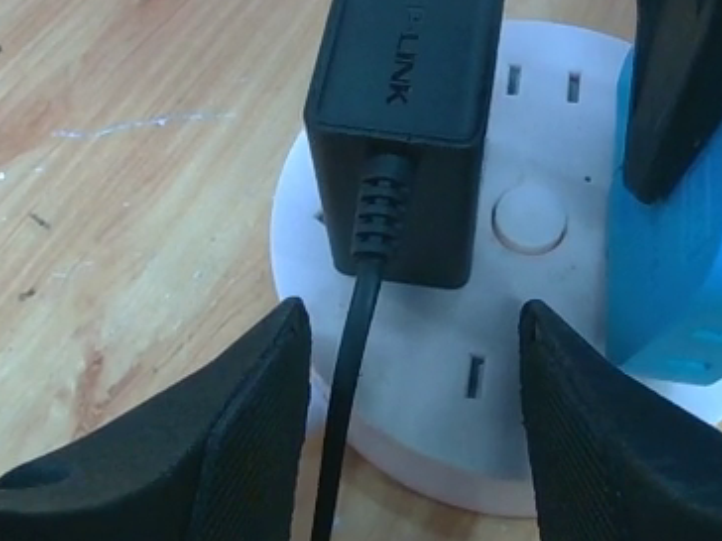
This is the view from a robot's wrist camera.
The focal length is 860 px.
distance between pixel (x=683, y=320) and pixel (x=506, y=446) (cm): 4.6
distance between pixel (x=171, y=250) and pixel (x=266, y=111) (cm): 4.3
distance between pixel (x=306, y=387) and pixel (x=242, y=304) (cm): 6.1
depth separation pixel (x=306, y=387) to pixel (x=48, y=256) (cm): 6.5
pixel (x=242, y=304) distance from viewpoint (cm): 19.2
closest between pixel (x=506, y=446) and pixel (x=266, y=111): pixel (x=506, y=446)
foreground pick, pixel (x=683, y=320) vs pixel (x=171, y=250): pixel (x=683, y=320)
